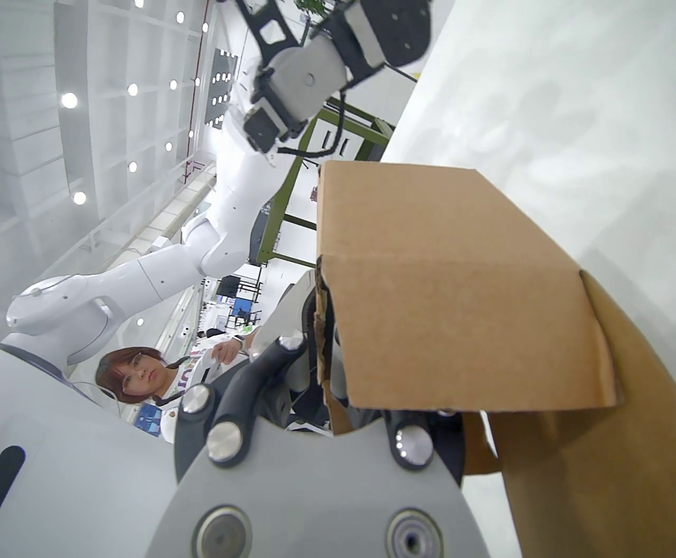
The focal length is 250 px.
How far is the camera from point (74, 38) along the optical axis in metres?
3.060

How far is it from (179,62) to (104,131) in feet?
7.487

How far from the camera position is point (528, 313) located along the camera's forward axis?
6.5 centimetres

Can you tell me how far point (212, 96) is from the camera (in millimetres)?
5750

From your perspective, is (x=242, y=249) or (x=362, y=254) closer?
(x=362, y=254)

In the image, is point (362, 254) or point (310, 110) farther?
point (310, 110)

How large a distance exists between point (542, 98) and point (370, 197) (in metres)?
0.238

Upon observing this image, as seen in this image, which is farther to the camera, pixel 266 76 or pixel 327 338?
pixel 266 76

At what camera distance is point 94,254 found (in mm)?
4541

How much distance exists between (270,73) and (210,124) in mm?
7345

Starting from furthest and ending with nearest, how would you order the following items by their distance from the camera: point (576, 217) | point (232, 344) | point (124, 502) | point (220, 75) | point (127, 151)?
point (220, 75) > point (127, 151) > point (232, 344) > point (124, 502) > point (576, 217)

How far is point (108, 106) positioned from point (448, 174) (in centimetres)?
601.1

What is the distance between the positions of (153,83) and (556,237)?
6715 millimetres

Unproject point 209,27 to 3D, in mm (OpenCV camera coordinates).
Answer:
(-2554, -5090, 5030)

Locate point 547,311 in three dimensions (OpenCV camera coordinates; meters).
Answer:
(0.061, 0.013, 0.066)

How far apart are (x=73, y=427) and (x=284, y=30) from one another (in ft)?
1.615

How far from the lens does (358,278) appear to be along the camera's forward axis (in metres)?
0.070

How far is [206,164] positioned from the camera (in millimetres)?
6505

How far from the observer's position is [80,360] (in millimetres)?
387

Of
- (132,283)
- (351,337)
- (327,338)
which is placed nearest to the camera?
(351,337)

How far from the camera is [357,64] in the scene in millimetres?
181

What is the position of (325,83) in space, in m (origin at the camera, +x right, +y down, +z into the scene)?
(-0.003, -0.141, 0.191)

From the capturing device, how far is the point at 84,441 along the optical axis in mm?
271
